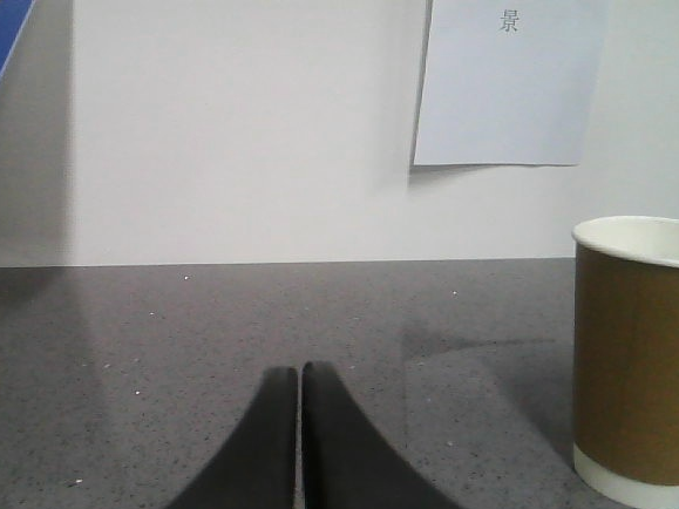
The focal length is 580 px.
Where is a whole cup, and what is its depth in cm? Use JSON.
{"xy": [630, 257], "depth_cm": 25.5}
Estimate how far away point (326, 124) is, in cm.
65.9
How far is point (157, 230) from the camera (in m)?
0.683
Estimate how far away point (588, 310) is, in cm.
28.7
